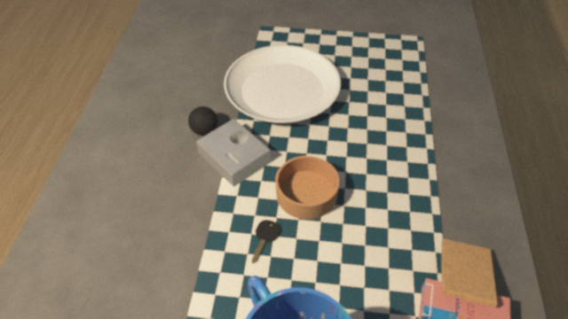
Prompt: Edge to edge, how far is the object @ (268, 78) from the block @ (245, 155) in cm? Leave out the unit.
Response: 1.7

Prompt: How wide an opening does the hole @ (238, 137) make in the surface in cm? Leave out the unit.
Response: 2.3

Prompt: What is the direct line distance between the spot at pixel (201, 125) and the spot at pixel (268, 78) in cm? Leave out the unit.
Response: 14.8

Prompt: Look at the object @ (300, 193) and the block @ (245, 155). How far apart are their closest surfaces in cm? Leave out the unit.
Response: 3.1

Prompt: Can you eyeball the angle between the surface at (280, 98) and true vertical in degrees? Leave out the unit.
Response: 90

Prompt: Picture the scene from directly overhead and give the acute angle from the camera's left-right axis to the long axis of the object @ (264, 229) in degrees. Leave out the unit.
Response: 69

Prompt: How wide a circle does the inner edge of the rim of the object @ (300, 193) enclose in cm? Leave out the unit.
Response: 7.0

